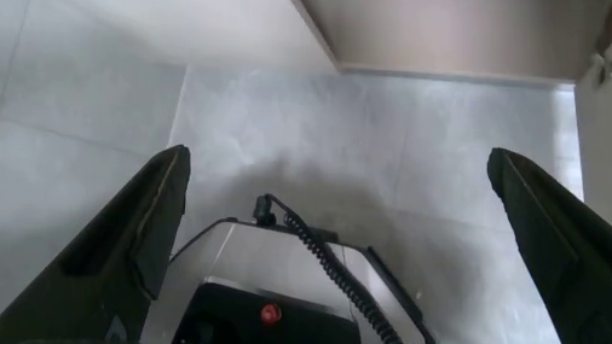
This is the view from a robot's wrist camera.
**depth from camera for point (426, 52)
I need it in mm. Tell me briefly.**
652 millimeters or so.

**What's the as-the-crow-flies distance from point (298, 27) to point (305, 53)? I need it in mm. Tell me briefly.**
Just about 101 millimeters.

**Which has the larger depth value, point (298, 27) or point (381, 48)? Tell me briefly.**
Looks like point (381, 48).

**Point (600, 1) is how far from the camera? I need it in mm. Answer in a sentence.**
That's 544 millimeters.

**Quick one: depth of point (183, 260)? I need it in mm. Answer in a sentence.**
Its depth is about 637 millimeters.

**I'd like to know the distance between point (381, 48) and point (426, 52). I need it in mm. Tell me briefly.**
~75 millimeters

